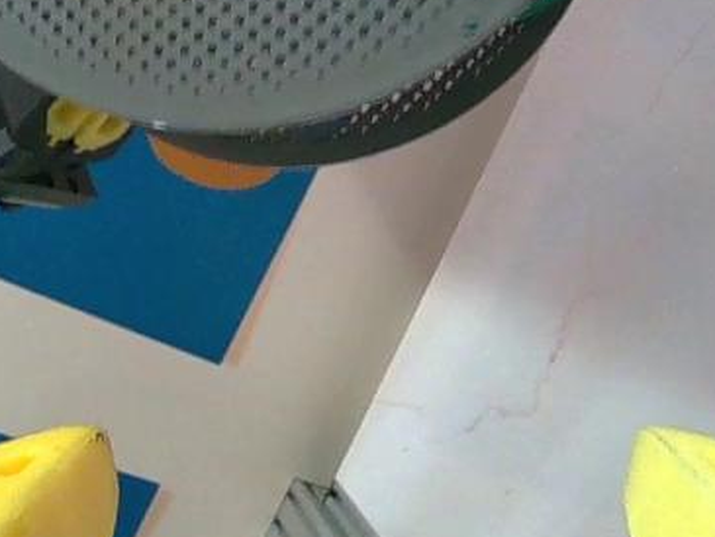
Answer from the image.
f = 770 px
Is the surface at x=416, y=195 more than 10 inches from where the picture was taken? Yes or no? Yes
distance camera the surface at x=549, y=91 The camera is 27.1 inches from the surface at x=549, y=91.
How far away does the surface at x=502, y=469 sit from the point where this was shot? Depth: 21.9 inches.
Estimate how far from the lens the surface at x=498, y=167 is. The depth is 28.0 inches.
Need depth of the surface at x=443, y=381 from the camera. Maybe 25.8 inches.
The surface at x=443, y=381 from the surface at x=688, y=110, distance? I'd say 11.3 inches.
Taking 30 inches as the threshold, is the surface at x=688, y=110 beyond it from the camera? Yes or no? No
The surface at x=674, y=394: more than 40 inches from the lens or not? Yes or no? No
